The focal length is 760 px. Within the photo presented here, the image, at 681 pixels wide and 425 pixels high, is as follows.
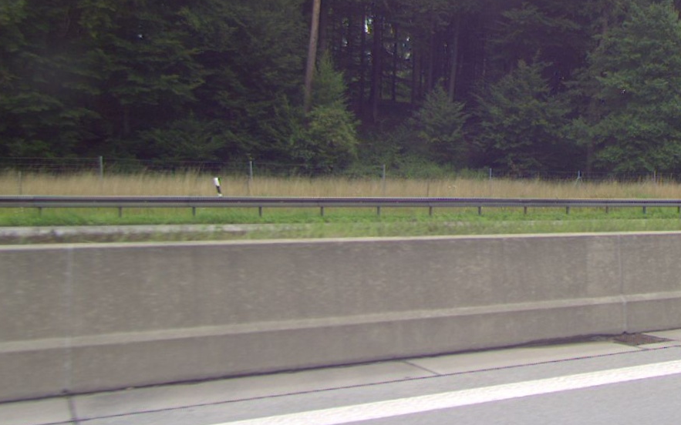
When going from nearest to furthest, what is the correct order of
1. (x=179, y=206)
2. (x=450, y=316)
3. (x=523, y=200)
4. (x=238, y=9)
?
(x=450, y=316) < (x=179, y=206) < (x=523, y=200) < (x=238, y=9)

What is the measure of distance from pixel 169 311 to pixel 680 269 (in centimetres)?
523

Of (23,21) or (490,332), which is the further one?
(23,21)

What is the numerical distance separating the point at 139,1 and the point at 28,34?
24.2ft

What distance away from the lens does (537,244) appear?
7.12 m

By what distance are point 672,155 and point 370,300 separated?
45.5 metres

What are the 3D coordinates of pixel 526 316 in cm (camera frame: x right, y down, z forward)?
(175, 94, 700)

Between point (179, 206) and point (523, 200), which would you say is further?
point (523, 200)

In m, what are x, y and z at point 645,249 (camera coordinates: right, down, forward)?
(3.19, 0.38, 7.60)

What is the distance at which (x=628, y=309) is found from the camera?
291 inches

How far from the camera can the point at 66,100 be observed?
4449cm

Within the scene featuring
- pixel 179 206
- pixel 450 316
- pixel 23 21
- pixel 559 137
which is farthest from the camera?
pixel 559 137

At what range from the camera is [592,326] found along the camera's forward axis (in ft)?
23.8

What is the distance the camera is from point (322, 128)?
48.2m

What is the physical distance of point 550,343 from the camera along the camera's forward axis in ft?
21.9

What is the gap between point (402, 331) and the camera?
21.4 ft

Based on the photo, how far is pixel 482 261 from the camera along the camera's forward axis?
271 inches

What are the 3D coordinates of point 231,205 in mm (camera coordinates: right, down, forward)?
(-3276, -225, 24456)

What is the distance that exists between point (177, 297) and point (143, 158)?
43251 millimetres

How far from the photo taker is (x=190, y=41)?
46.3 meters

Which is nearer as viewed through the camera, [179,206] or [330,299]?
[330,299]

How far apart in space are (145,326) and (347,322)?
1.54 m

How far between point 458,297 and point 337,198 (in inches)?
728
